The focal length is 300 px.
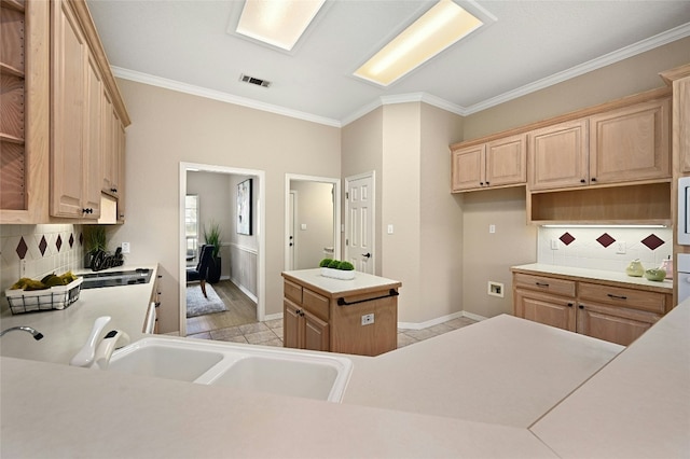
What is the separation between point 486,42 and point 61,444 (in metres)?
3.38

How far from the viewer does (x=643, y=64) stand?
2.68 m

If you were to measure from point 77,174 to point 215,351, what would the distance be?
1.11m

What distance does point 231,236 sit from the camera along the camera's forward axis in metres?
6.82

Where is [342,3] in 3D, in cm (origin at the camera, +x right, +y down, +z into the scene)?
(-2, -168, 221)

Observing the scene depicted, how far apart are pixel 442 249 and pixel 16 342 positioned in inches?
150

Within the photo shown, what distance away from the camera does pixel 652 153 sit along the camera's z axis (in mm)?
2383

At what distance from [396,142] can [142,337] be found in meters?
3.42

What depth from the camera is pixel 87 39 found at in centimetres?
155

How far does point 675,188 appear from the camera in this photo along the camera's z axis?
2131 millimetres

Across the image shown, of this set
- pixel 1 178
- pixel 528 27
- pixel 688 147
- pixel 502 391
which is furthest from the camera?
pixel 528 27

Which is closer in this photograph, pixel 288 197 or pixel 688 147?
pixel 688 147

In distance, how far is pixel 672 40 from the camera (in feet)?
8.23

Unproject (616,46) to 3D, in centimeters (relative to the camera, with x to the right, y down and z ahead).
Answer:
(247, -167, 271)

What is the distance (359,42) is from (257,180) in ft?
7.35

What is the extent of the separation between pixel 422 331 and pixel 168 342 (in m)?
3.20

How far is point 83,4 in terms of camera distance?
1.39 metres

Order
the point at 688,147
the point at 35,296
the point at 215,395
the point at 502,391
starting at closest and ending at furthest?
the point at 215,395, the point at 502,391, the point at 35,296, the point at 688,147

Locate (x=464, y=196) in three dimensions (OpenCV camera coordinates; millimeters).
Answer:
(1673, -462, 4172)

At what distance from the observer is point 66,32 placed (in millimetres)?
1259

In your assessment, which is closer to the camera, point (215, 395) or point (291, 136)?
point (215, 395)

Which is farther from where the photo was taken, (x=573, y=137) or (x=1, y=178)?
(x=573, y=137)

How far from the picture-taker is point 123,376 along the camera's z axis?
387 mm
